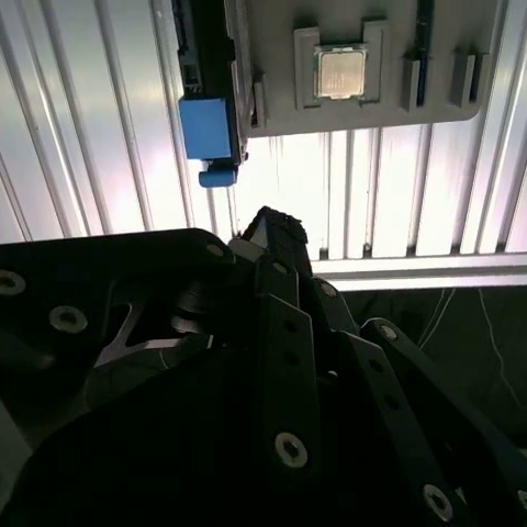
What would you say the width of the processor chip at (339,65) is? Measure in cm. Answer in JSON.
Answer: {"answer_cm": 3.3}
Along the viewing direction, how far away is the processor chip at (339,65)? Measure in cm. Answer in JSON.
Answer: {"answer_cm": 30.3}
